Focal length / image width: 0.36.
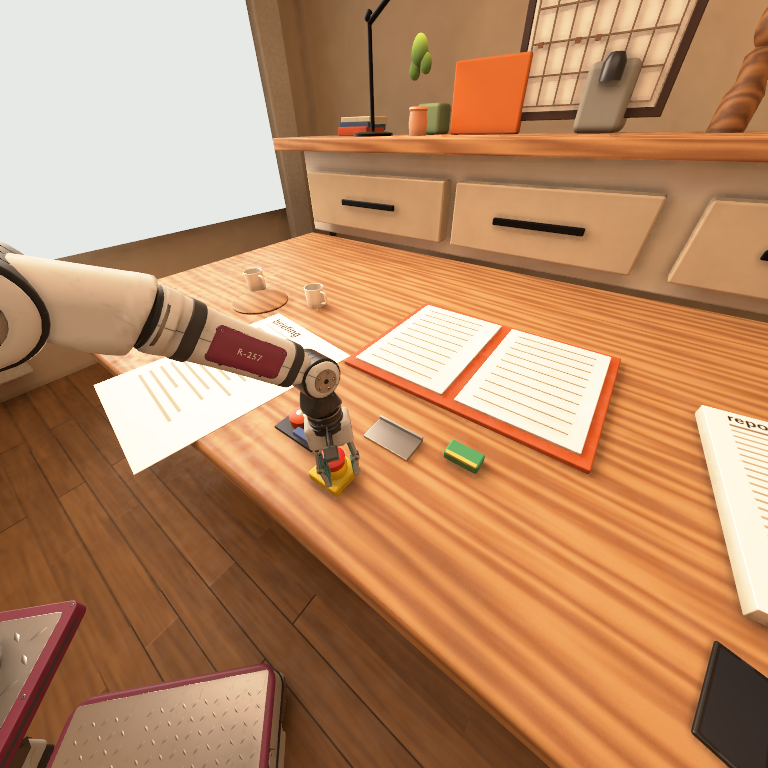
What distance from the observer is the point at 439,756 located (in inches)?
35.64

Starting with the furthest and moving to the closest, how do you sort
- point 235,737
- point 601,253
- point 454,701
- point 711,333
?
point 601,253 > point 711,333 > point 454,701 > point 235,737

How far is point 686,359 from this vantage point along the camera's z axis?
3.556ft

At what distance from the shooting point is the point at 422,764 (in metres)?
0.90

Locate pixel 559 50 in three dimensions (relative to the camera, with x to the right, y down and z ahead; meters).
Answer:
(0.812, -1.543, 1.436)

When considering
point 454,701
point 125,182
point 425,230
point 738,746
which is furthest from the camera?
point 125,182

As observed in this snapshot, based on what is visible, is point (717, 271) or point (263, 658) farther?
point (717, 271)

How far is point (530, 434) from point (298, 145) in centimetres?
232.2

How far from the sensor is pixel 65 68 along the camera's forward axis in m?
1.77

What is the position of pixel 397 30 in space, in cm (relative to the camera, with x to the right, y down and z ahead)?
(10.3, -270.5, 237.5)

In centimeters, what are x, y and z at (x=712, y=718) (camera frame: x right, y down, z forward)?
(45.5, 46.3, 42.9)

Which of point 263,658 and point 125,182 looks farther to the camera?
point 125,182

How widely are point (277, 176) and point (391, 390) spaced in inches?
118.62

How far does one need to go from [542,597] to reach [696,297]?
1615 millimetres

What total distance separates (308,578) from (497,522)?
966 mm

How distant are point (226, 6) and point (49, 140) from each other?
5.185 ft

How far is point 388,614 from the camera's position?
543mm

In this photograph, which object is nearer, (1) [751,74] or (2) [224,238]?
(1) [751,74]

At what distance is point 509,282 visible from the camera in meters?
1.64

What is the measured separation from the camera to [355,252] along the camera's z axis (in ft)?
6.83

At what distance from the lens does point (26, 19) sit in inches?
63.51

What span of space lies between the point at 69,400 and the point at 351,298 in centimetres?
218.0

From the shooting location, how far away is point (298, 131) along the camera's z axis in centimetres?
311.9
